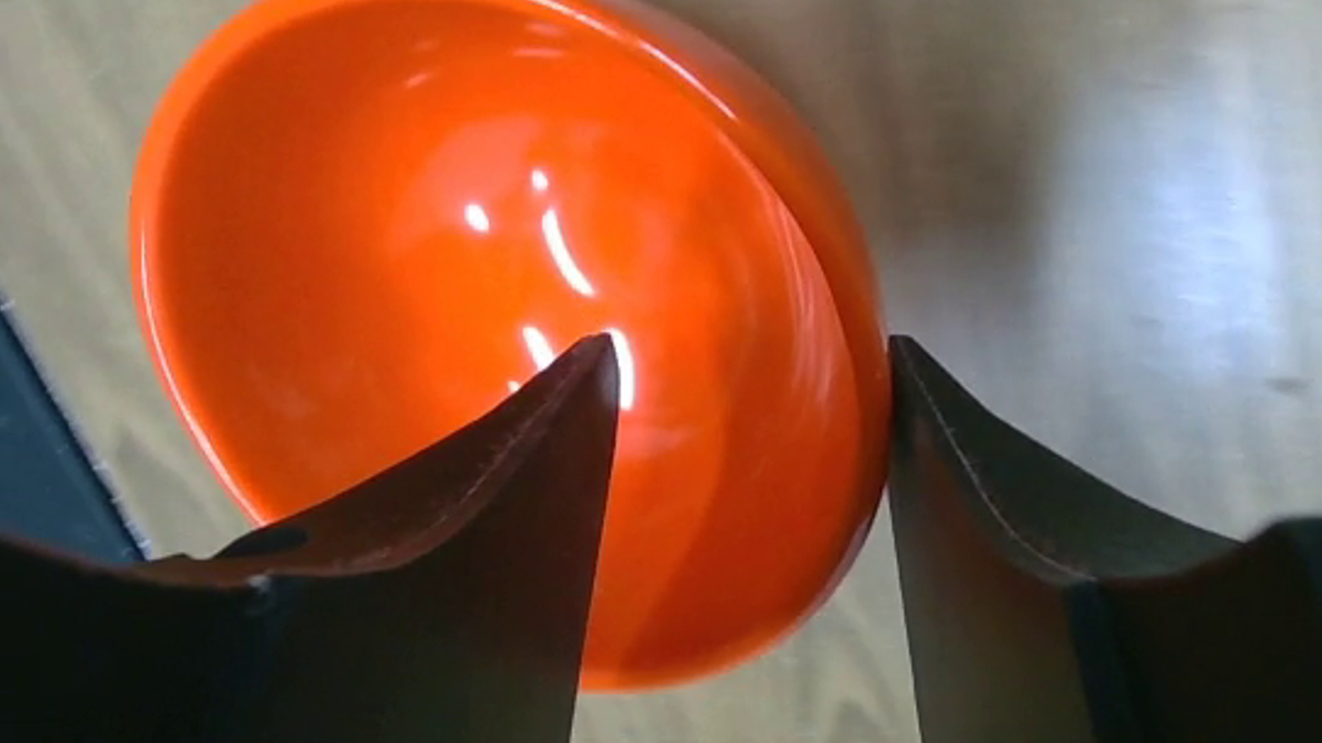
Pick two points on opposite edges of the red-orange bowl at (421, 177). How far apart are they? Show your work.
Physical span ≈ 11.0 cm
Edge pixels: (155, 113), (884, 480)
Span in the image = sqrt((884 - 155)^2 + (480 - 113)^2) = 816 px
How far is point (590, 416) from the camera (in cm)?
12.8
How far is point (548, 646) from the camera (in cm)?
10.5
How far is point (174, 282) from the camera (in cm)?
14.0
